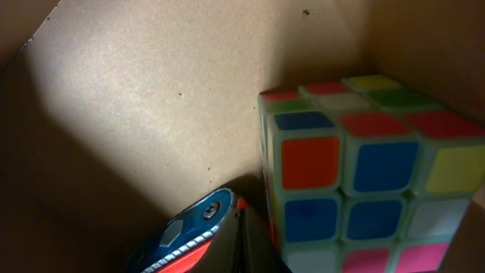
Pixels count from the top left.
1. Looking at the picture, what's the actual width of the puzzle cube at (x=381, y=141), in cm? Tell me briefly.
To grasp the puzzle cube at (x=381, y=141), the gripper must open about 1.9cm.
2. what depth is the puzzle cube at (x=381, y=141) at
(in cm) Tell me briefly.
Relative to the camera, the puzzle cube at (x=381, y=141) sits at a depth of 6.4cm.
